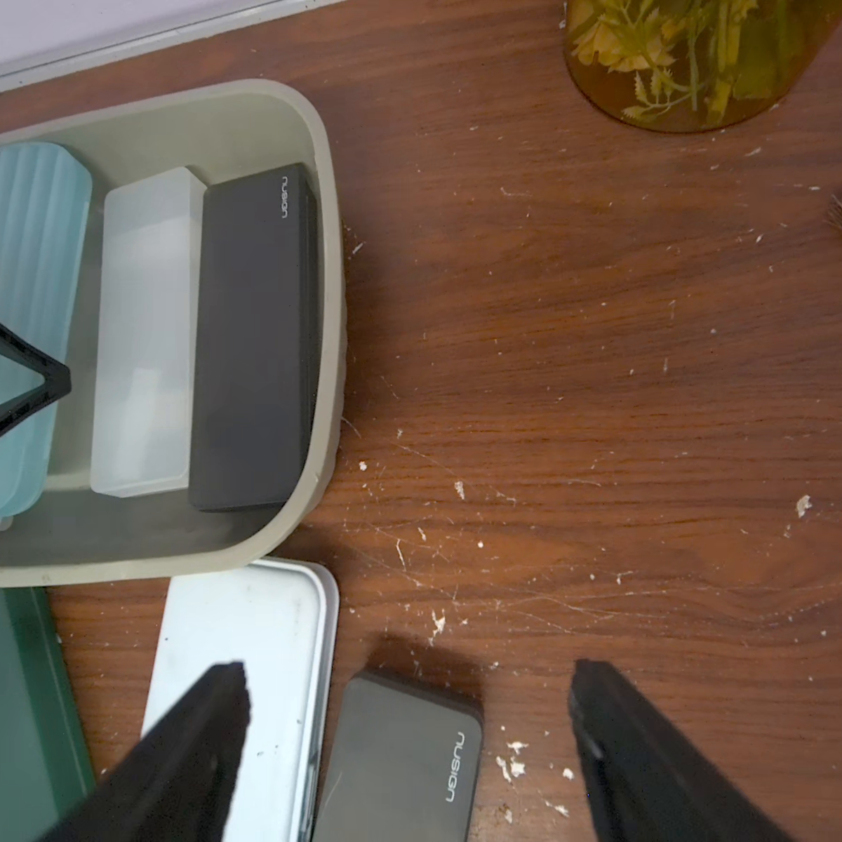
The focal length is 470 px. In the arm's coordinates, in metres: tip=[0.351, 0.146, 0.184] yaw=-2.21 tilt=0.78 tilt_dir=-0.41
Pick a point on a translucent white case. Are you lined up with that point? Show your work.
Translucent white case: at (143, 334)
Spot straight below the gripper: (451, 622)
Gap right in the image ≈ -0.187 m
Gap up in the image ≈ 0.155 m
Image right, in the arm's axes = (cos(yaw), sin(yaw)) = (cos(-2.21), sin(-2.21)) = (-0.597, -0.803)
Image up, in the arm's axes = (-sin(yaw), cos(yaw)) = (0.803, -0.597)
Move = gap right * image right + gap up * image up = -0.187 * (-0.597, -0.803) + 0.155 * (0.803, -0.597) = (0.236, 0.058) m
Target = tip + move = (0.351, 0.146) + (0.236, 0.058) = (0.587, 0.204) m
Length of the move = sqrt(0.236^2 + 0.058^2) = 0.243 m
Lined up (within 0.02 m)? 0.243 >= 0.02, so no
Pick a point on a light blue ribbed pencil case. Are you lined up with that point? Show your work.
Light blue ribbed pencil case: at (15, 239)
Spot straight below the gripper: (451, 622)
Gap right in the image ≈ -0.258 m
Gap up in the image ≈ 0.205 m
Image right, in the arm's axes = (cos(yaw), sin(yaw)) = (cos(-2.21), sin(-2.21)) = (-0.597, -0.803)
Image up, in the arm's axes = (-sin(yaw), cos(yaw)) = (0.803, -0.597)
Move = gap right * image right + gap up * image up = -0.258 * (-0.597, -0.803) + 0.205 * (0.803, -0.597) = (0.319, 0.085) m
Target = tip + move = (0.351, 0.146) + (0.319, 0.085) = (0.670, 0.231) m
Length of the move = sqrt(0.319^2 + 0.085^2) = 0.330 m
Lined up (within 0.02 m)? 0.330 >= 0.02, so no
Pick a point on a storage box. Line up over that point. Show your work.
Storage box: at (330, 219)
Spot straight below the gripper: (451, 622)
Gap right in the image ≈ -0.051 m
Gap up in the image ≈ 0.186 m
Image right, in the arm's axes = (cos(yaw), sin(yaw)) = (cos(-2.21), sin(-2.21)) = (-0.597, -0.803)
Image up, in the arm's axes = (-sin(yaw), cos(yaw)) = (0.803, -0.597)
Move = gap right * image right + gap up * image up = -0.051 * (-0.597, -0.803) + 0.186 * (0.803, -0.597) = (0.180, -0.070) m
Target = tip + move = (0.351, 0.146) + (0.180, -0.070) = (0.531, 0.076) m
Length of the move = sqrt(0.180^2 + (-0.070)^2) = 0.193 m
Lined up to begin with (within 0.02 m)? 0.193 >= 0.02, so no
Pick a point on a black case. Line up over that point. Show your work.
Black case: at (255, 334)
Spot straight below the gripper: (451, 622)
Gap right in the image ≈ -0.107 m
Gap up in the image ≈ 0.147 m
Image right, in the arm's axes = (cos(yaw), sin(yaw)) = (cos(-2.21), sin(-2.21)) = (-0.597, -0.803)
Image up, in the arm's axes = (-sin(yaw), cos(yaw)) = (0.803, -0.597)
Move = gap right * image right + gap up * image up = -0.107 * (-0.597, -0.803) + 0.147 * (0.803, -0.597) = (0.182, -0.002) m
Target = tip + move = (0.351, 0.146) + (0.182, -0.002) = (0.533, 0.144) m
Length of the move = sqrt(0.182^2 + (-0.002)^2) = 0.182 m
Lined up to begin with (within 0.02 m)? 0.182 >= 0.02, so no
